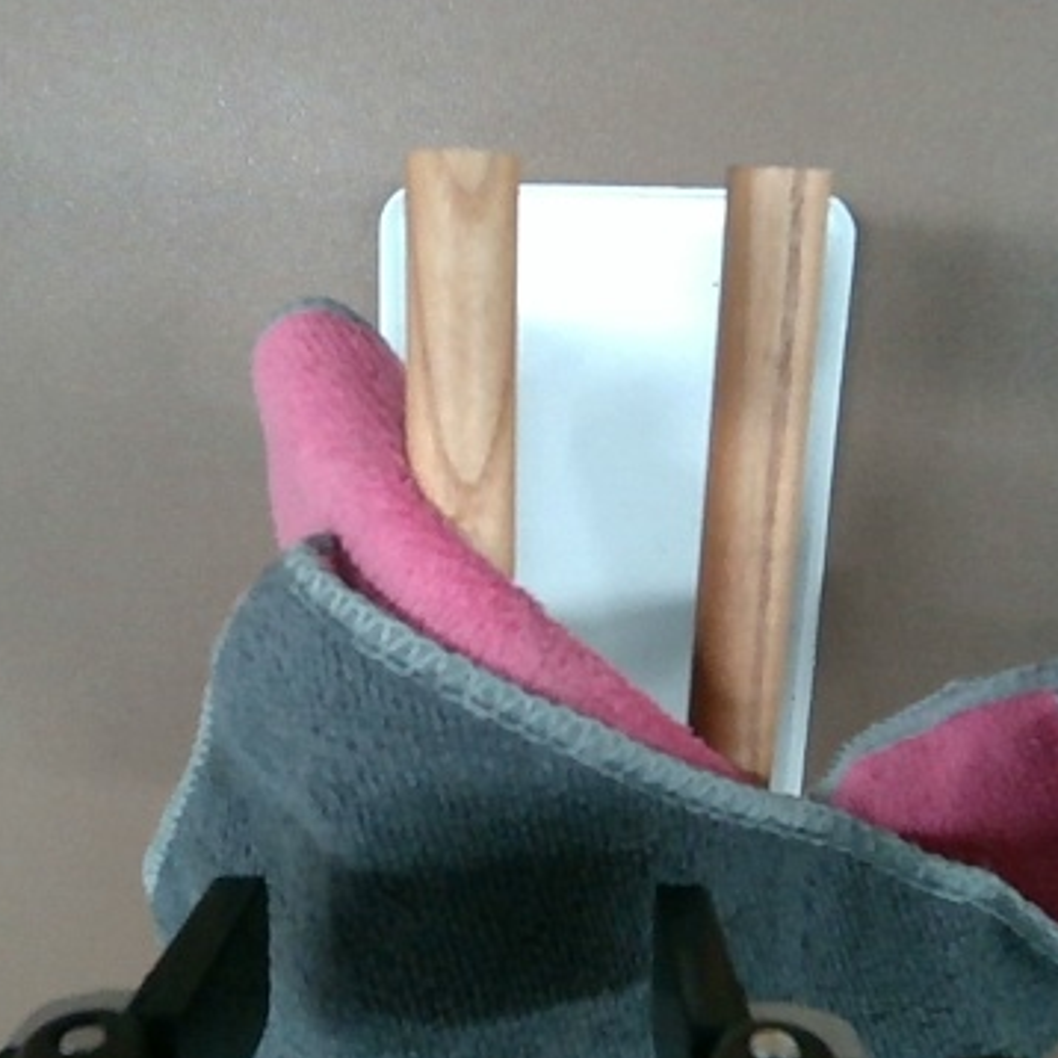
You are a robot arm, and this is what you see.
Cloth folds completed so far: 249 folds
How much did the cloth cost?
Can't tell from the photo.

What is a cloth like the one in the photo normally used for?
It is normally used for wiping, drying or cleaning things.

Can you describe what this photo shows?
A white, tray-like object with rounded corners sits against a plain brownish surface, with two round wooden bars running along it. A cloth that is grey on one side and pink on the other covers the lower part of it. Two dark gripper fingers reach in from the bottom edge.

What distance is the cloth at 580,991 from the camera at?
around 157 mm

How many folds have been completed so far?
249 folds

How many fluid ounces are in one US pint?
There are 16 US fluid ounces in one US pint.

